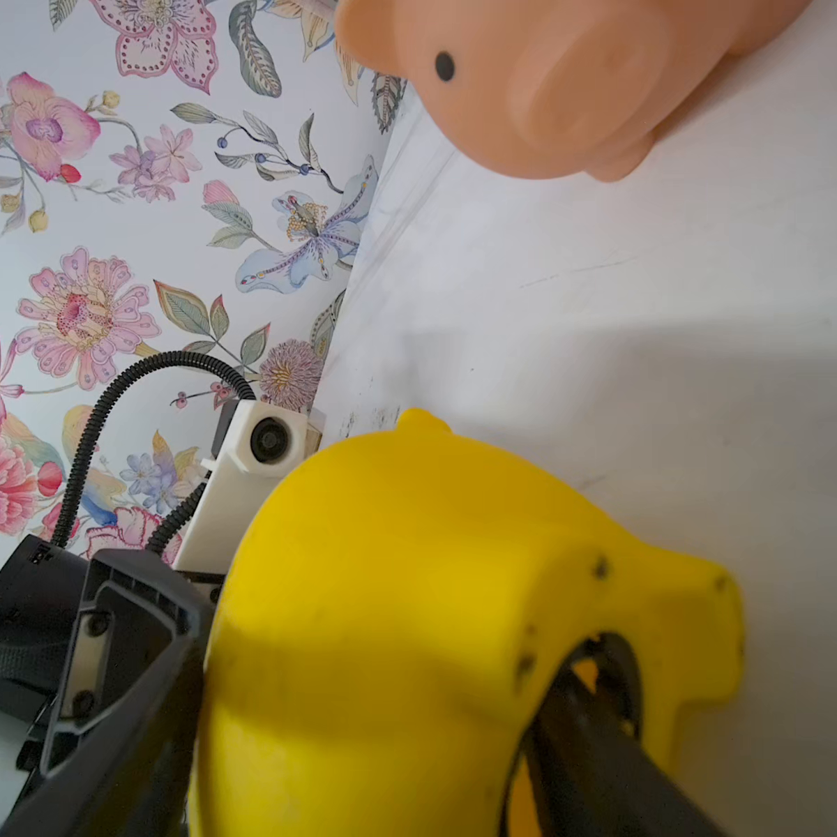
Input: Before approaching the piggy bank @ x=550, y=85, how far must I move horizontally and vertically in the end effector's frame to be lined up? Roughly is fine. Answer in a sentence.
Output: To line the gripper up with the piggy bank @ x=550, y=85 in its own frame, it should move 5 cm to the right and 10 cm up.
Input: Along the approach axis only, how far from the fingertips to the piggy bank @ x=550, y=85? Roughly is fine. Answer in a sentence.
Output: The along-axis distance from the fingertips to the piggy bank @ x=550, y=85 works out to 7 cm.
